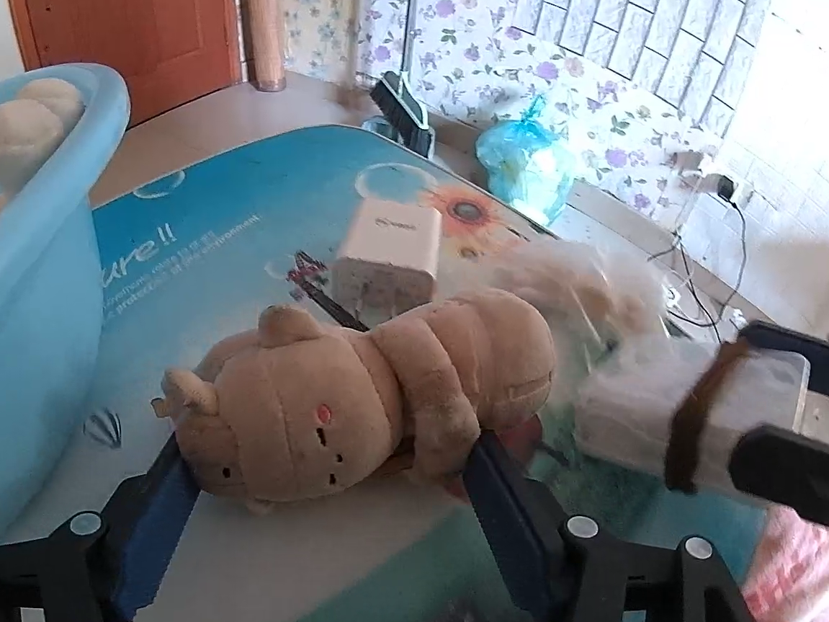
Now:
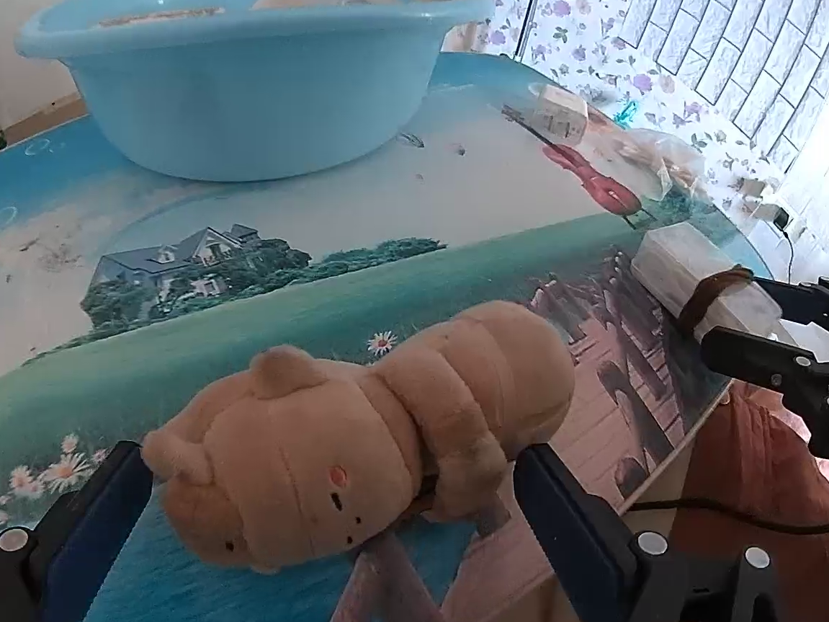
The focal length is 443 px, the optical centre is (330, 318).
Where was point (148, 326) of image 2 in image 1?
out of view
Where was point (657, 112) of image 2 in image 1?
[568, 100]
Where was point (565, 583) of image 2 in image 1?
on the gripper
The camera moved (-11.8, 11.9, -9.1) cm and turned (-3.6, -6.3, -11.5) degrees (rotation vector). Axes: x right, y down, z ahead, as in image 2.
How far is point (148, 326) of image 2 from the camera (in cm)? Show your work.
Match in image 1: out of view, so can't triangulate
Depth ≈ 15.4 cm
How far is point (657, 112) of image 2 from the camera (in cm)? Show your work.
Match in image 1: (568, 100)
Lens distortion: too large to triangulate
Depth ≈ 97.6 cm
